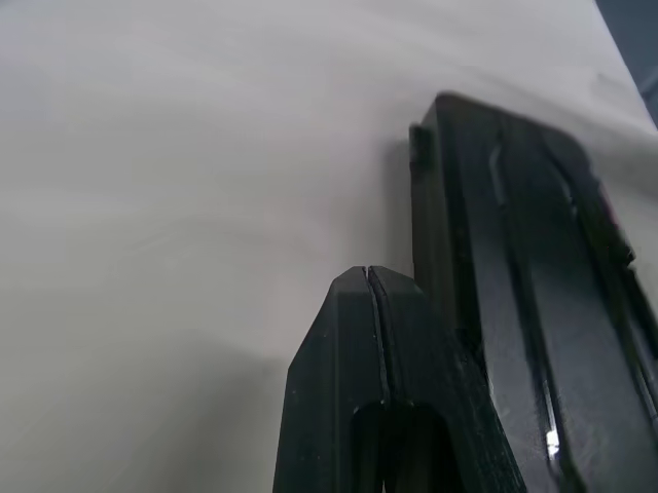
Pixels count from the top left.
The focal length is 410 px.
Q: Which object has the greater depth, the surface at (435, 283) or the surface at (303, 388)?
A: the surface at (435, 283)
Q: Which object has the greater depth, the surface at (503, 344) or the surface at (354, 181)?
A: the surface at (354, 181)
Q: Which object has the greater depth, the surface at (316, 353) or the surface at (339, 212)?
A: the surface at (339, 212)
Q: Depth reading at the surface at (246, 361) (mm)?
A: 111 millimetres
